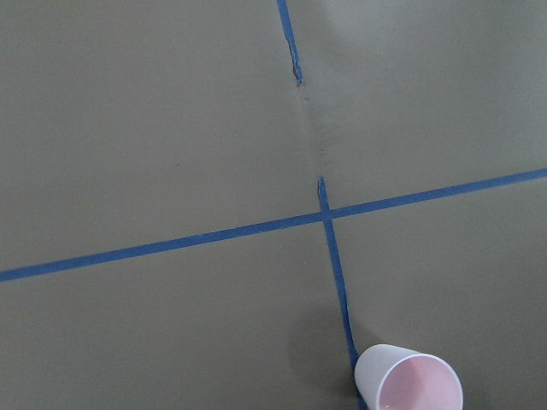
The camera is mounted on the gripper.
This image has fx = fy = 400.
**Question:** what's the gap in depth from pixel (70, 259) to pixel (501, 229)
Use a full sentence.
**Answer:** Compared with pixel (70, 259), pixel (501, 229) is farther from the lens by 6.7 cm.

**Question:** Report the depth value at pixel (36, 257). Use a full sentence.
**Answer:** As far as I can tell, pixel (36, 257) is 37.7 cm from the camera.

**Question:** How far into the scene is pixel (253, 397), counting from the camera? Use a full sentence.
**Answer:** Pixel (253, 397) has a depth from the camera of 39.0 cm.

